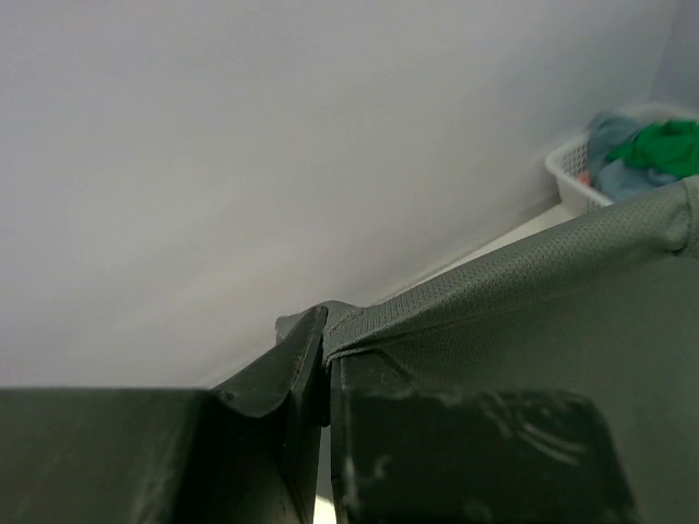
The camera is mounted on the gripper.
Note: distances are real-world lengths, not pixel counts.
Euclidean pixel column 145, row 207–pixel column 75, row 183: 7 cm.
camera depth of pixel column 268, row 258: 62 cm.
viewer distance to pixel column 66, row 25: 36 cm.
